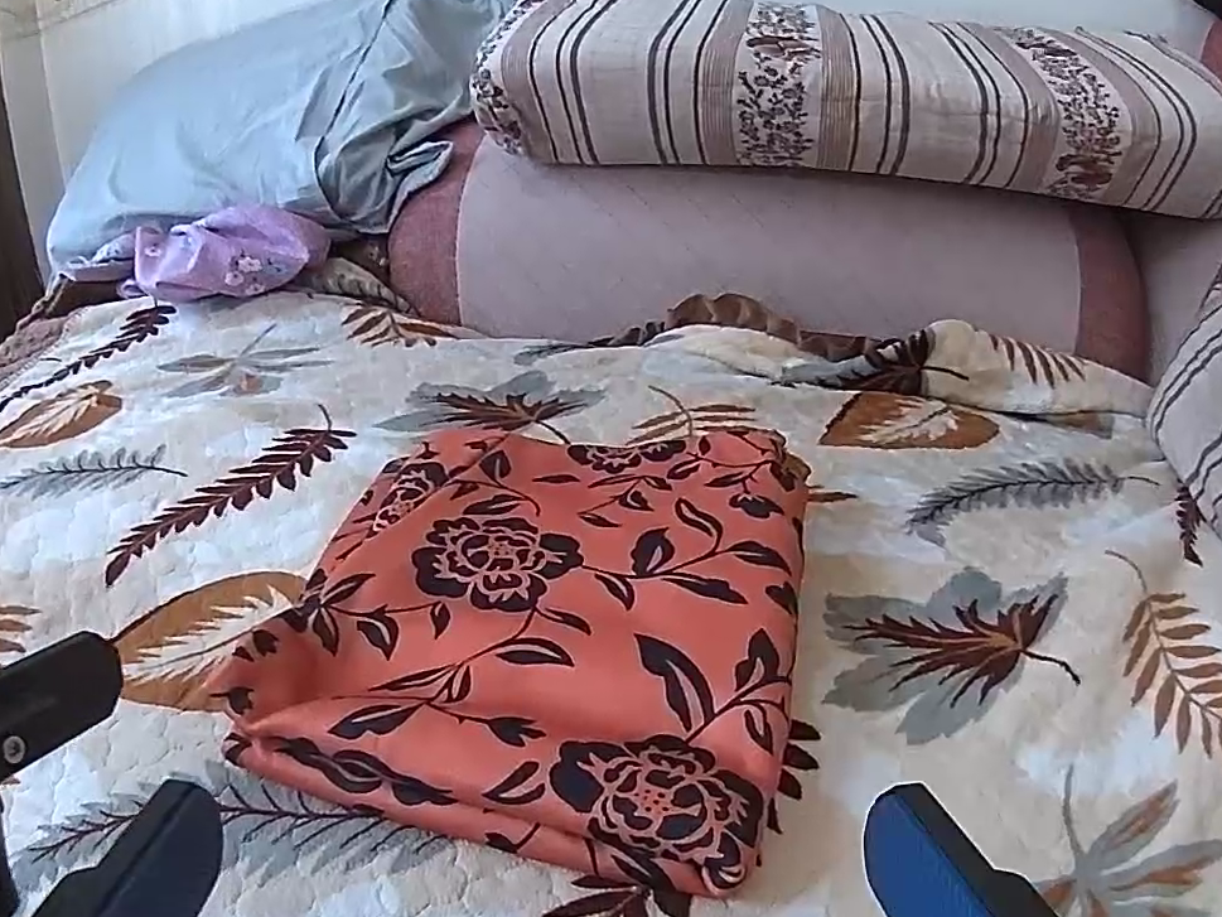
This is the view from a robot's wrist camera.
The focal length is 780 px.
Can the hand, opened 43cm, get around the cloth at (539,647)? Yes.
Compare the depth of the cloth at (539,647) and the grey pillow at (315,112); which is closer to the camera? Pretty sure it's the cloth.
